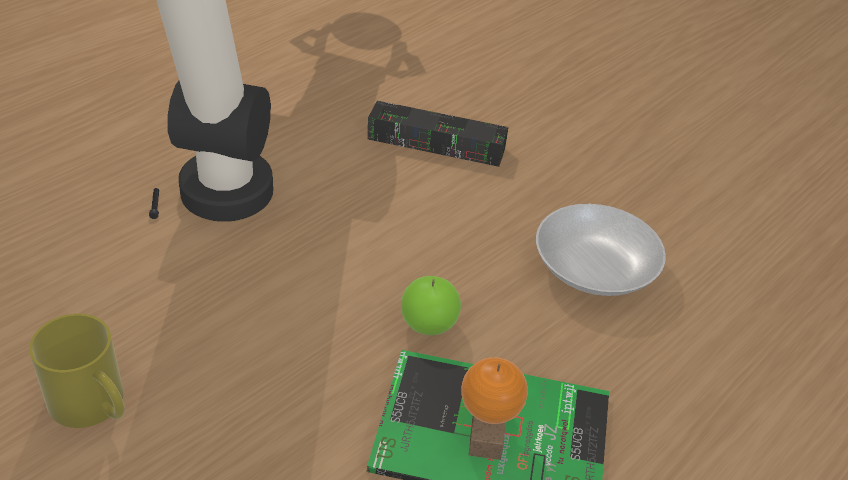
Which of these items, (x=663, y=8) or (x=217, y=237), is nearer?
(x=217, y=237)

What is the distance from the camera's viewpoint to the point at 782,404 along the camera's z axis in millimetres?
1124

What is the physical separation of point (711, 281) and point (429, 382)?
0.421 metres

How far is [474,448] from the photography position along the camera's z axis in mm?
1020

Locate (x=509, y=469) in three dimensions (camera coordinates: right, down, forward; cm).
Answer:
(9.0, 24.2, 102.1)

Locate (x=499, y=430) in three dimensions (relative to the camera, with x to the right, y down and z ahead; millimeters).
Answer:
(80, 201, 1022)

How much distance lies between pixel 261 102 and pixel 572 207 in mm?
433

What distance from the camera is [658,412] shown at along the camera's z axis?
1103 millimetres

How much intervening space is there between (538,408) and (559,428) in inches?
1.32

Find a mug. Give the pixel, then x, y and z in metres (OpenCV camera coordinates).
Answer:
(85, 384), at (-0.347, 0.148, 0.994)

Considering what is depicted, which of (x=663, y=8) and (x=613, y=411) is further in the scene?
(x=663, y=8)

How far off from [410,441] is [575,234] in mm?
410

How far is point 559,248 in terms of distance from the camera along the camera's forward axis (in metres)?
1.285

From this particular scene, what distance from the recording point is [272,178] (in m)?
1.322

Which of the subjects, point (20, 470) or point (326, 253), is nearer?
point (20, 470)

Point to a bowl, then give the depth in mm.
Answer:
(600, 249), 1295 mm

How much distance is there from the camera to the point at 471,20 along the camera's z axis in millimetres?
1729

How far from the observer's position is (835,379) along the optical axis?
3.798 ft

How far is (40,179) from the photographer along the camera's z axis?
133.0 centimetres
